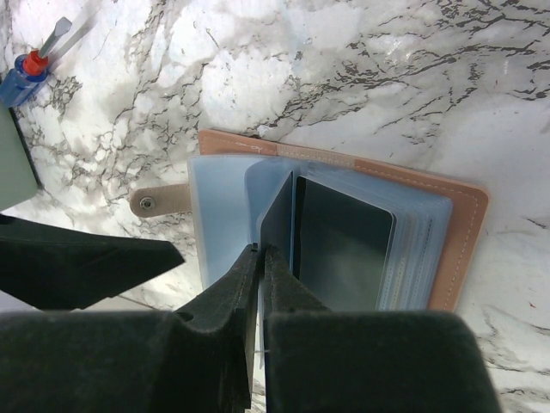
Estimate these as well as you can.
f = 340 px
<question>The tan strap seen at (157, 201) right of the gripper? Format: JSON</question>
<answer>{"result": false}</answer>
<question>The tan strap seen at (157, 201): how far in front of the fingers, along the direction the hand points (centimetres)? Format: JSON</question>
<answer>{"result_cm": 7.2}</answer>
